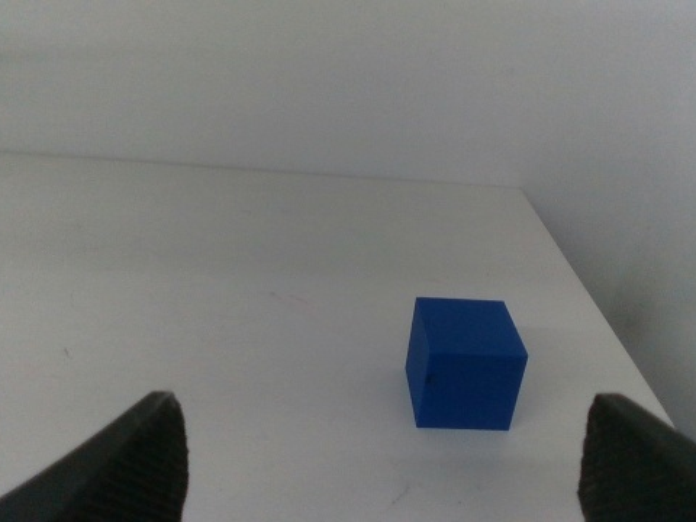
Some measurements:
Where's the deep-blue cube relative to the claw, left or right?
right
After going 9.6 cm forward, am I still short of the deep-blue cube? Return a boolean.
true
